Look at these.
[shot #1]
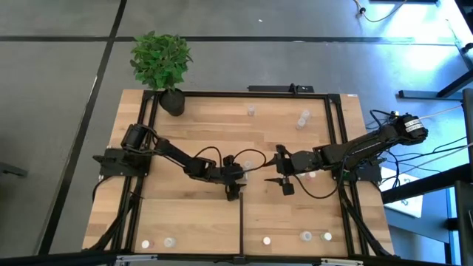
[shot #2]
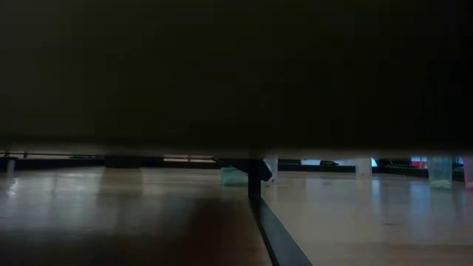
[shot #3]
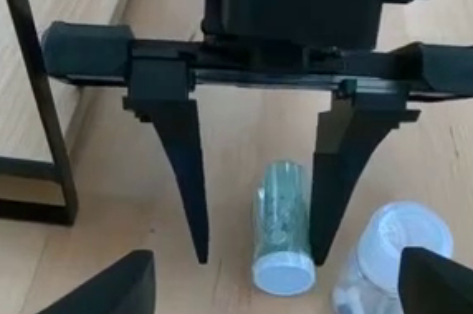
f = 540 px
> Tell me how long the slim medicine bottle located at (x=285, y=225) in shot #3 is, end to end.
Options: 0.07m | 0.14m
0.07m
